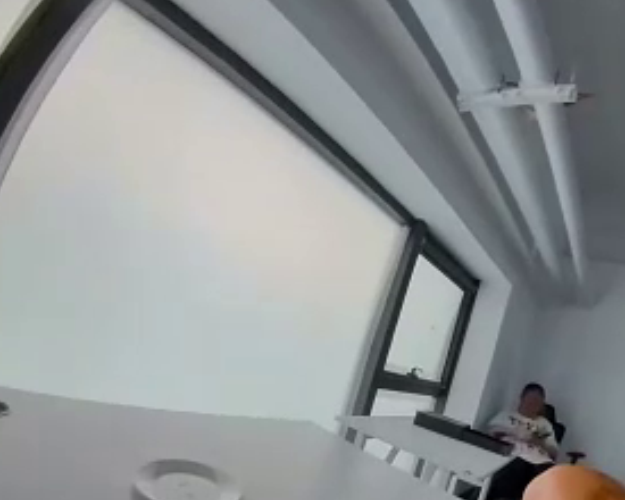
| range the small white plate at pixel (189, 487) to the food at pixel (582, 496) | 0.51 m |
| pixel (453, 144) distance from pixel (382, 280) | 0.77 m |
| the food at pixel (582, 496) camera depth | 0.09 m |
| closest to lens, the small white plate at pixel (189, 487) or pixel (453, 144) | The small white plate at pixel (189, 487) |
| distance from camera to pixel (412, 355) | 1.97 m |
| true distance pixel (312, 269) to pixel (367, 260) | 0.34 m |
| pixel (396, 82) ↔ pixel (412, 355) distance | 1.49 m |
